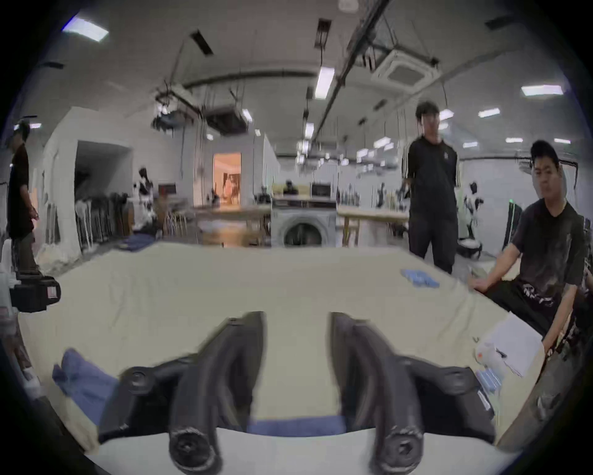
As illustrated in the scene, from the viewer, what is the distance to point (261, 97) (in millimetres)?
5803

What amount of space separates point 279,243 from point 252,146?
5.527m

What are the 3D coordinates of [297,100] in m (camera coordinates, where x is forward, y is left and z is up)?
(6.226, -0.051, 6.056)

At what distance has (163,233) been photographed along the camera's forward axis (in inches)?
131.42

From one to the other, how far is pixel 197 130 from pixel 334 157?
20.649 feet

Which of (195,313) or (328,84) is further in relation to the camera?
(328,84)

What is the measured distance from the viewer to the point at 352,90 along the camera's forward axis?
4.961 m

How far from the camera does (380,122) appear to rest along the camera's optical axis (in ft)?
20.233

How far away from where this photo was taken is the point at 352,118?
292.03 inches

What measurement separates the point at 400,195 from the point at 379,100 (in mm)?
4706

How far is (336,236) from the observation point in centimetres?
158.9

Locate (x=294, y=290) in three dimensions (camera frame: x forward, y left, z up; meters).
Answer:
(0.575, 0.008, -0.179)

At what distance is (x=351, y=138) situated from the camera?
7785mm

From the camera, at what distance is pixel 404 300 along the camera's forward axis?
1.639ft

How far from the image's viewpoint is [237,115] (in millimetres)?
4419

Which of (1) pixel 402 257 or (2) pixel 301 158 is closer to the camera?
(1) pixel 402 257

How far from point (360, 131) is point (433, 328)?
9.772 meters

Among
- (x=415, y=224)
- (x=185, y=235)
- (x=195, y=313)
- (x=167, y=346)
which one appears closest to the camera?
(x=167, y=346)

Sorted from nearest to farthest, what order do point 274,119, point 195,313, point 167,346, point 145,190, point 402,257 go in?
1. point 167,346
2. point 195,313
3. point 402,257
4. point 145,190
5. point 274,119

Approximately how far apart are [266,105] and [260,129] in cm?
136.2

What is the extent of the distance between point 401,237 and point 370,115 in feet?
22.672

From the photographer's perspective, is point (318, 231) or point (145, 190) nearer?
point (318, 231)

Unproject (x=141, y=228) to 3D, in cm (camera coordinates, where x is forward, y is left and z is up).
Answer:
(264.2, 313.9, 18.9)
